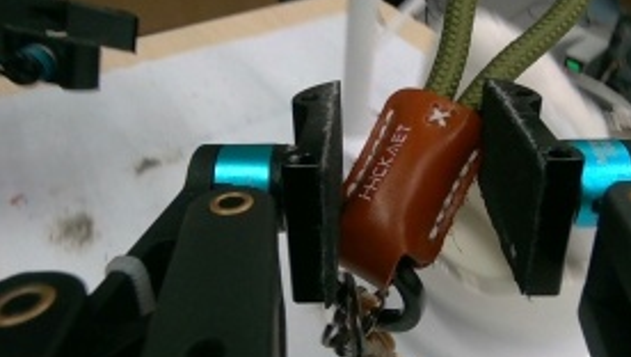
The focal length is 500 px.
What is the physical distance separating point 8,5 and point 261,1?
1880 mm

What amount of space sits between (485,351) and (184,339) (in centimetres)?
22.4

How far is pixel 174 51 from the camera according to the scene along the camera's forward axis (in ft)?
1.66

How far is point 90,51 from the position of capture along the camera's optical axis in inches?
9.78

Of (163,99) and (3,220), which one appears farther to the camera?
(163,99)

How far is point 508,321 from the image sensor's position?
0.21 m

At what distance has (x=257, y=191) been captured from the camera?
0.08 m

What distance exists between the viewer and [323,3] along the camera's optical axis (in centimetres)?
60.0

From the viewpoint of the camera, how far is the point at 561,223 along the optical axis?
7.8 cm

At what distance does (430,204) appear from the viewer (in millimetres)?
104

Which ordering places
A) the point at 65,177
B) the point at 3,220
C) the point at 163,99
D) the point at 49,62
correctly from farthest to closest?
the point at 163,99 > the point at 65,177 > the point at 3,220 > the point at 49,62

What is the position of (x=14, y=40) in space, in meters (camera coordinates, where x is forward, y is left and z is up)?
(0.238, 0.136, 0.063)

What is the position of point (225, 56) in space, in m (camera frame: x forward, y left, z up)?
(0.483, 0.085, 0.118)

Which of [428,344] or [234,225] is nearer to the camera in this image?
[234,225]

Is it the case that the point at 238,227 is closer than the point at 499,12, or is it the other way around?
the point at 238,227

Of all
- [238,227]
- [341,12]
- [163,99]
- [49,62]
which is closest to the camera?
[238,227]

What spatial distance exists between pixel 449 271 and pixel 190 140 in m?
0.24

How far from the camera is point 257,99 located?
0.43 metres

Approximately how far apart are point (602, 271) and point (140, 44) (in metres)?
0.52

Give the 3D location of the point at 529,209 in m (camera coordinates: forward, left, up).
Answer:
(0.081, -0.036, -0.005)

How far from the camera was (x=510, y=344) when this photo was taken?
244 mm

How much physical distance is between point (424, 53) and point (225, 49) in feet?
0.65

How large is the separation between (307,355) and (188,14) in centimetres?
191.0
